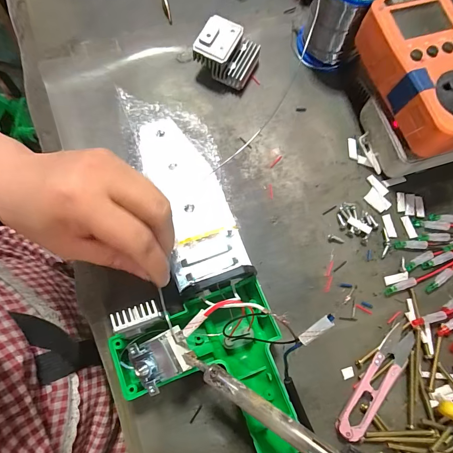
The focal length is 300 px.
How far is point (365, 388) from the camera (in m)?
0.226
